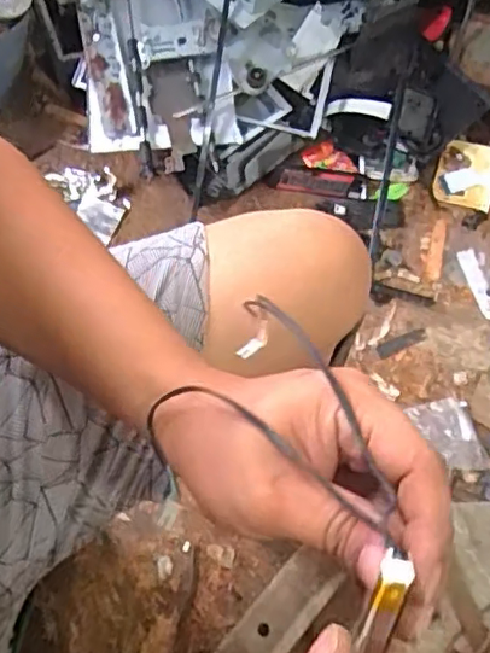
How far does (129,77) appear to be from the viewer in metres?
0.980

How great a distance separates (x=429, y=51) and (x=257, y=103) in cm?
29.0

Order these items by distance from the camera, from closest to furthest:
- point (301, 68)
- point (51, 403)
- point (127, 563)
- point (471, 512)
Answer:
point (51, 403) < point (471, 512) < point (127, 563) < point (301, 68)

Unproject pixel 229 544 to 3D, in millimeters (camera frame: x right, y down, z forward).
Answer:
(-19, 252, 865)

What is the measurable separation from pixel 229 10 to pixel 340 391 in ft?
2.812

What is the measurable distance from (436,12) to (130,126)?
0.518 m

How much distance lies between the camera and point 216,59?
0.987 meters

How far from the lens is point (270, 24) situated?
39.99 inches

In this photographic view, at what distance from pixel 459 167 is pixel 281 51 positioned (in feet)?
1.079

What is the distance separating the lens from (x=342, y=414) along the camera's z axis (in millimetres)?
261

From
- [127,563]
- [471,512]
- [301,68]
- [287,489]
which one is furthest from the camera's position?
[301,68]

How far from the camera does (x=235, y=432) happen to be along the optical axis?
0.270 meters

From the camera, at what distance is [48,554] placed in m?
0.486

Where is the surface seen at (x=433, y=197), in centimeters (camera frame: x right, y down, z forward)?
(29.2, -20.1, 109.0)

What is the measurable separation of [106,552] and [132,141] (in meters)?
0.534

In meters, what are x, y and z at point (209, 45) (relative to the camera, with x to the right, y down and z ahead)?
(-0.051, -0.410, 0.984)

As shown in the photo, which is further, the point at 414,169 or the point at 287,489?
the point at 414,169

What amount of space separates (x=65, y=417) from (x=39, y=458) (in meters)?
0.030

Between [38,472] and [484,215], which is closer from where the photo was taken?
[38,472]

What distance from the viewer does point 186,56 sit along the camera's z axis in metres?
0.988

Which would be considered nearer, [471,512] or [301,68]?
[471,512]

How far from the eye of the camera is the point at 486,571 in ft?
1.806

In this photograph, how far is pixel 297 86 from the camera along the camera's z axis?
1.027 meters
